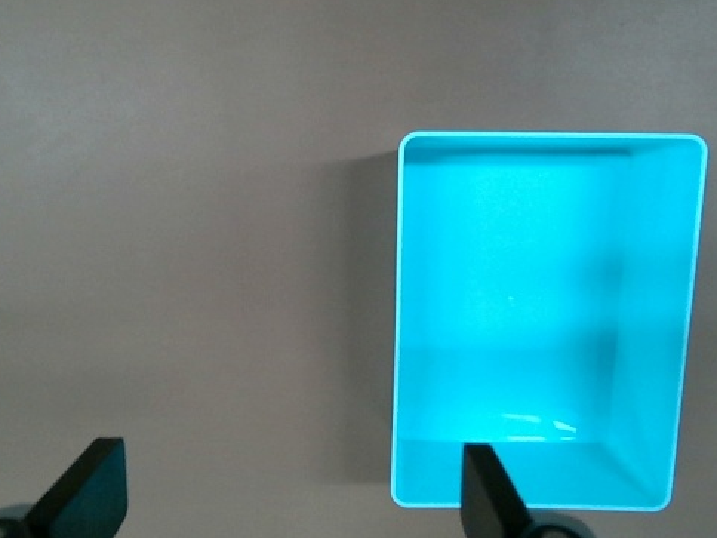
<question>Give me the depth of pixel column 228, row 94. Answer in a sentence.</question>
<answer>In camera coordinates, pixel column 228, row 94 has a depth of 53.3 cm.</answer>
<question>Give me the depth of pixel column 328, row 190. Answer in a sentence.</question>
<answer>In camera coordinates, pixel column 328, row 190 has a depth of 55.2 cm.</answer>
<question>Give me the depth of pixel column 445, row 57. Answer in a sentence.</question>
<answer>In camera coordinates, pixel column 445, row 57 has a depth of 52.9 cm.</answer>
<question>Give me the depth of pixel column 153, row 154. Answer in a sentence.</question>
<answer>In camera coordinates, pixel column 153, row 154 has a depth of 54.3 cm.</answer>
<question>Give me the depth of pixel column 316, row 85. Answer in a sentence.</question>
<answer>In camera coordinates, pixel column 316, row 85 has a depth of 53.2 cm.</answer>
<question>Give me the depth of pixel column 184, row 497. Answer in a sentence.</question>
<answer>In camera coordinates, pixel column 184, row 497 has a depth of 61.2 cm.</answer>
